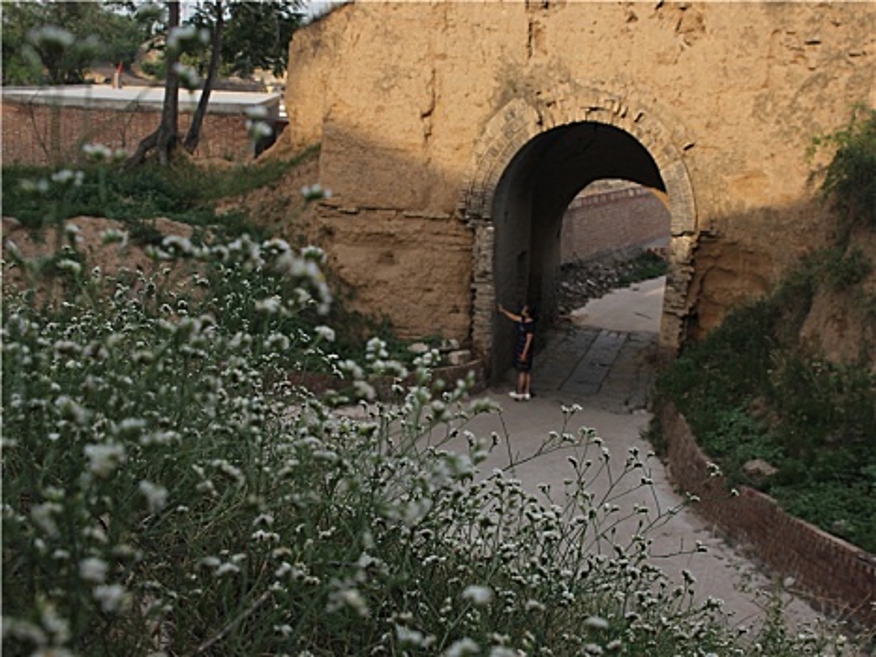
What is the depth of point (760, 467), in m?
7.266
